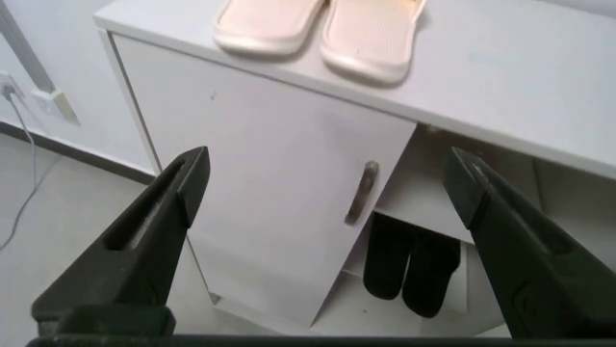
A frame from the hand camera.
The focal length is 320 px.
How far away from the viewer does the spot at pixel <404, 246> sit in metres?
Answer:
0.609
